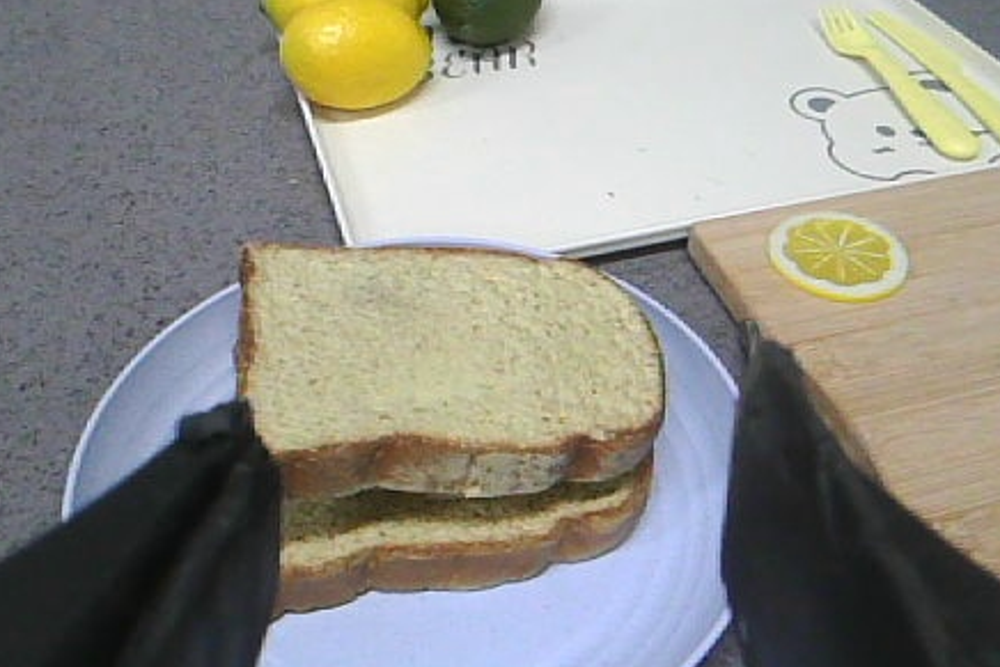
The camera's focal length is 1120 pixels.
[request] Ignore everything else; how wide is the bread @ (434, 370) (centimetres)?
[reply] approximately 13.8 centimetres
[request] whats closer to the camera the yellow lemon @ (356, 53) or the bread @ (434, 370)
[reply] the bread
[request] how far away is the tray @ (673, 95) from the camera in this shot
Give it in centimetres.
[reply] approximately 61.5 centimetres
